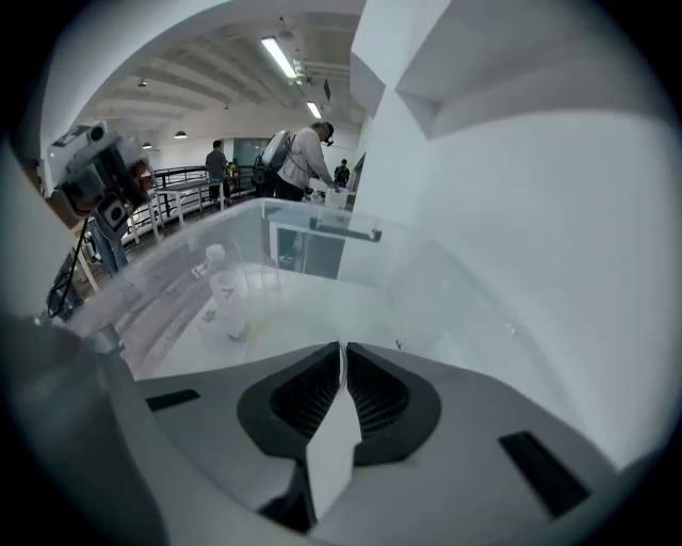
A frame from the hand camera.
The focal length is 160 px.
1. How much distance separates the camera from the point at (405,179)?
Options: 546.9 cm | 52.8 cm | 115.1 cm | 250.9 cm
52.8 cm
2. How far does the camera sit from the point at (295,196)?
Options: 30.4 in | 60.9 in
60.9 in
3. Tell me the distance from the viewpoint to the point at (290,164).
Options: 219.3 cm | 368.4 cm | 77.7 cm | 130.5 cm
130.5 cm
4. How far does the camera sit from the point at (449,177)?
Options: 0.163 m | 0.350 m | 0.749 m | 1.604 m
0.350 m
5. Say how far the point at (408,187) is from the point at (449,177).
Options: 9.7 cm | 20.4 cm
20.4 cm
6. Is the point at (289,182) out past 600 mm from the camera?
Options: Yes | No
Yes
